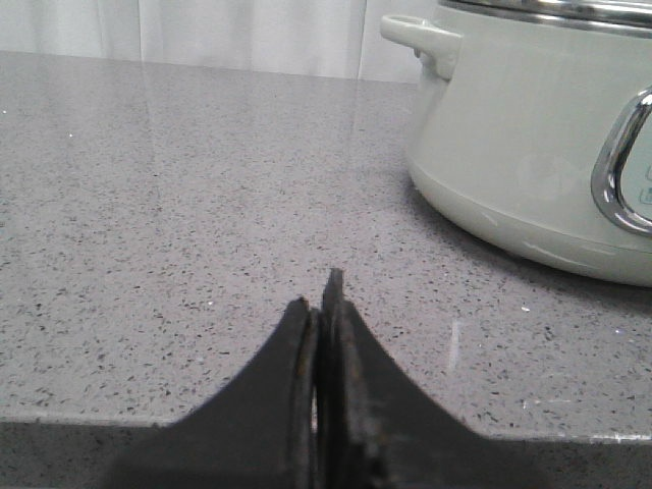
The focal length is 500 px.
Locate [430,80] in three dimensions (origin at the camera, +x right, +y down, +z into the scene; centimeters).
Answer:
(6.4, -8.7, 30.8)

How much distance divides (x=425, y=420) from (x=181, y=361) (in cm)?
15.9

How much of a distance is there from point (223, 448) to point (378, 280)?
216 millimetres

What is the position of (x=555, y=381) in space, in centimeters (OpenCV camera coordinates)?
(9.7, 6.8, 21.3)

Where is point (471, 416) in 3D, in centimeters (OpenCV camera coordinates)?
(5.5, 7.4, 19.3)

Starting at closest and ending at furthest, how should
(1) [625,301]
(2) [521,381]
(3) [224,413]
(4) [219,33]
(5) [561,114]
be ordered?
(3) [224,413] < (2) [521,381] < (5) [561,114] < (1) [625,301] < (4) [219,33]

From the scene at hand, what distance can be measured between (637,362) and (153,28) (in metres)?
0.719

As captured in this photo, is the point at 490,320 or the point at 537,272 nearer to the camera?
the point at 490,320

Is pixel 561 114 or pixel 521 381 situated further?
pixel 561 114

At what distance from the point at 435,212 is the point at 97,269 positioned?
0.723ft

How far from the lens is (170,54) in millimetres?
743

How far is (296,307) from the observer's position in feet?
0.391

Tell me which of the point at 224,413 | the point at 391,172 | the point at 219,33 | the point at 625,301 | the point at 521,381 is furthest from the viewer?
the point at 219,33

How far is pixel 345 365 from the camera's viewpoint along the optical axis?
9.0cm

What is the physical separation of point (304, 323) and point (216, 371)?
0.108 metres

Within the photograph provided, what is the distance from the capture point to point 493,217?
0.277 metres

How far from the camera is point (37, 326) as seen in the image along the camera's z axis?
0.220 meters

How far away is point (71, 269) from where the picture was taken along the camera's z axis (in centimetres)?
26.0

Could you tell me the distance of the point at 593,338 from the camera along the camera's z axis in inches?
9.48

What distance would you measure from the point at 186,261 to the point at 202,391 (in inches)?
3.83

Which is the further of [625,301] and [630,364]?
[625,301]

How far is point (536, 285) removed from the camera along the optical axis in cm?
27.9

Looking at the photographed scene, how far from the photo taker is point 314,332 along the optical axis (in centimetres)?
11.5
